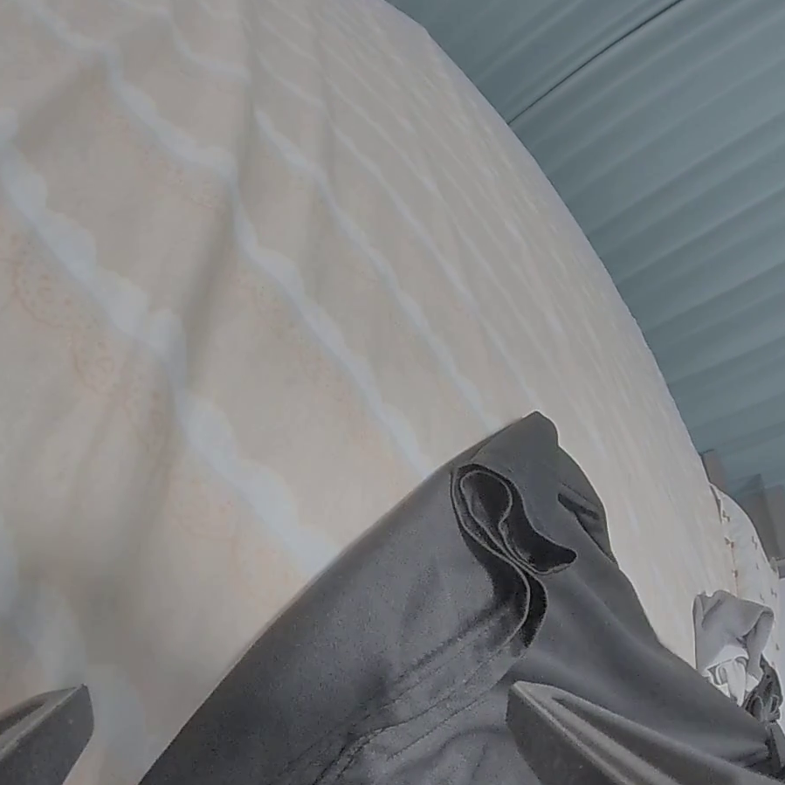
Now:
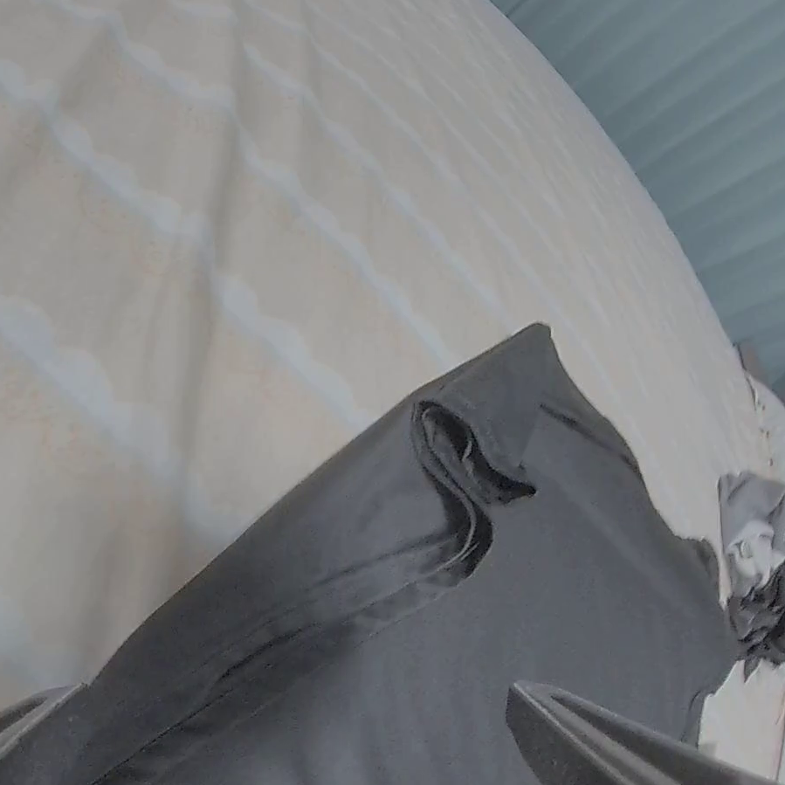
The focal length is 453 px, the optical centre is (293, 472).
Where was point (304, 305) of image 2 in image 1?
[294, 444]
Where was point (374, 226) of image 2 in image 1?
[381, 343]
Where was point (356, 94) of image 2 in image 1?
[370, 185]
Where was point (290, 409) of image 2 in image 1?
[264, 592]
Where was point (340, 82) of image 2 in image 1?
[354, 169]
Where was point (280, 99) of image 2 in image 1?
[288, 179]
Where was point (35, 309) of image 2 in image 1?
out of view
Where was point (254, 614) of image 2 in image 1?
out of view
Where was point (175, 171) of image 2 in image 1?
[149, 249]
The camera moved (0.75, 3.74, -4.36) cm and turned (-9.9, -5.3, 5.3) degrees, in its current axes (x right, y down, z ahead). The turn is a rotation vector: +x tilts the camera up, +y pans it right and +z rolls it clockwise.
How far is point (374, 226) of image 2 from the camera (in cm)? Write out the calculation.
Match in image 1: (381, 343)
Lens distortion: too large to triangulate
Depth by eye ≈ 23.1 cm
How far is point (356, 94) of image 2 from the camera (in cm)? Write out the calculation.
Match in image 1: (370, 185)
Lens distortion: too large to triangulate
Depth by eye ≈ 26.0 cm
